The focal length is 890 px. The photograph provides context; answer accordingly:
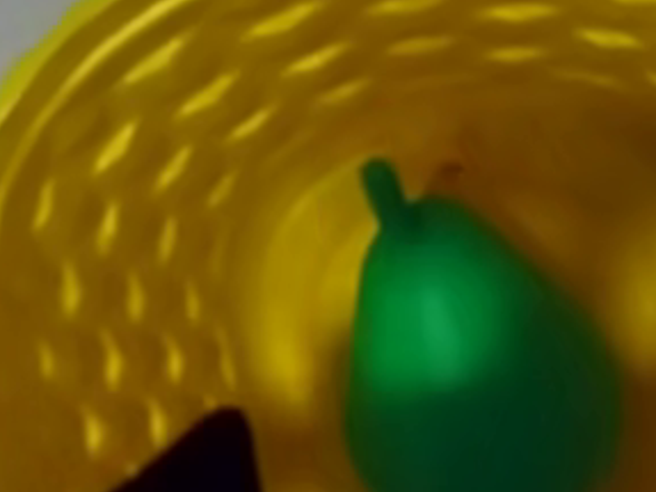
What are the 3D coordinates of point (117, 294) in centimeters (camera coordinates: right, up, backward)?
(-4.3, -1.0, -17.9)

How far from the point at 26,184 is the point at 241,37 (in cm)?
4.9

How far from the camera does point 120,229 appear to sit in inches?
6.91

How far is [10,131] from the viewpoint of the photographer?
15.3 cm

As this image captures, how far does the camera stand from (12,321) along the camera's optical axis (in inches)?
6.15

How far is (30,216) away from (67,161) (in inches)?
0.49

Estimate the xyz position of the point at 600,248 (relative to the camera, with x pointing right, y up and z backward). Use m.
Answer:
(0.062, -0.001, -0.198)

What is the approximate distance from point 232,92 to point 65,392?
6.7 centimetres

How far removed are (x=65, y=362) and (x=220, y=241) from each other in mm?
48

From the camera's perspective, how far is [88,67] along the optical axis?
6.10 inches

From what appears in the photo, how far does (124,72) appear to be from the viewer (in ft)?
0.524

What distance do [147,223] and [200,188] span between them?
0.014 meters

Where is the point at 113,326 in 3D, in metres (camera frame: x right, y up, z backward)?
(-0.044, -0.016, -0.179)

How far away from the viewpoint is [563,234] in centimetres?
20.0

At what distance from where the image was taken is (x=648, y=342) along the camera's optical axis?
195 millimetres

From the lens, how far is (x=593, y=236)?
0.650ft

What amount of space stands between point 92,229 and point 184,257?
26 millimetres

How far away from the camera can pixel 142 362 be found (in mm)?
185
